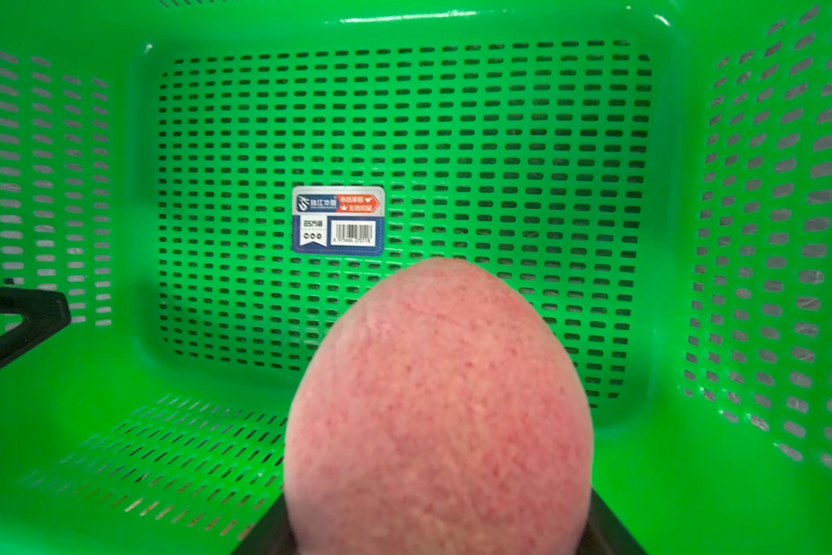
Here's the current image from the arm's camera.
> In the approach direction, what's the distance between the fingertips and the bright green perforated plastic basket at (808, 197)? Tell me briefly.
About 1.9 inches along the axis.
> Could you work out how far sideways the hand has to go to line up with the bright green perforated plastic basket at (808, 197)? Tell me briefly.
4.4 inches right or so.
> How far vertically does the bright green perforated plastic basket at (808, 197) sit from the gripper's forward line, in the gripper's own frame? Tell me briefly.
Should be 2.4 inches up.
